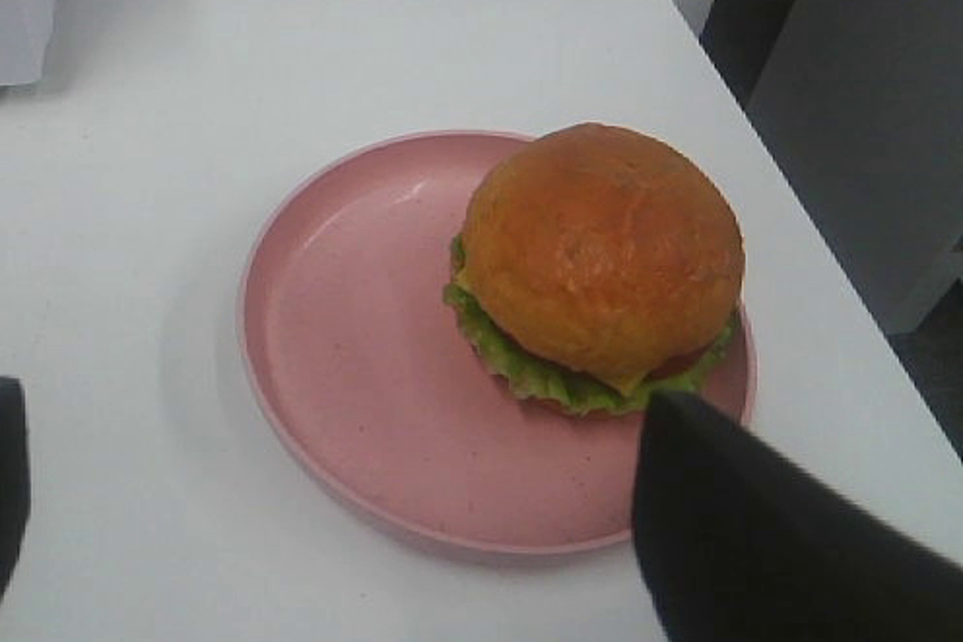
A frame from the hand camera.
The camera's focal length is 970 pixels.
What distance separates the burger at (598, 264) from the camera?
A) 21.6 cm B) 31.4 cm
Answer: B)
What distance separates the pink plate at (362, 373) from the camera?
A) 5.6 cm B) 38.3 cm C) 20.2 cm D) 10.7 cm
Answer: B)
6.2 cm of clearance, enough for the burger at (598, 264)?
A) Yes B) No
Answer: B)
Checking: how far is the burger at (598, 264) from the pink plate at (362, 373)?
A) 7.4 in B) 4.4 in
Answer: B)
